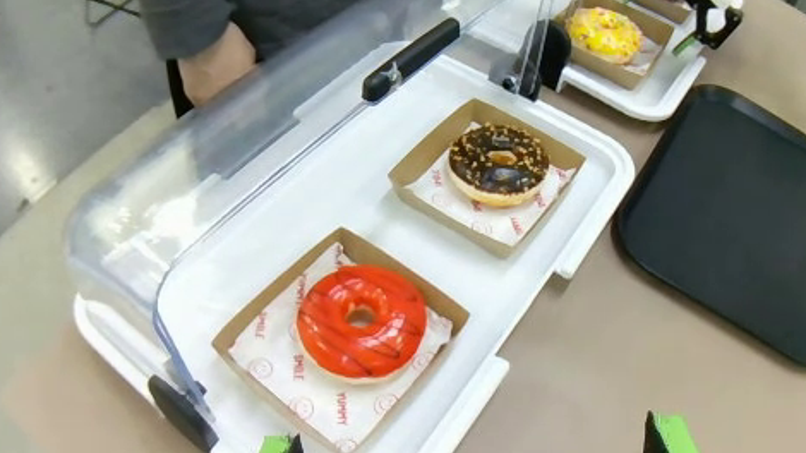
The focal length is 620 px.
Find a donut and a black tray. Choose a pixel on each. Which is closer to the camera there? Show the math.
Donut: at (362, 316), depth ≈ 45.1 cm
Black tray: at (739, 213), depth ≈ 60.5 cm
Depths: 45.1 < 60.5
Answer: donut
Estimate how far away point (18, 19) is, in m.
2.106
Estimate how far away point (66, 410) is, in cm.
40.9
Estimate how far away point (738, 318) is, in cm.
52.5
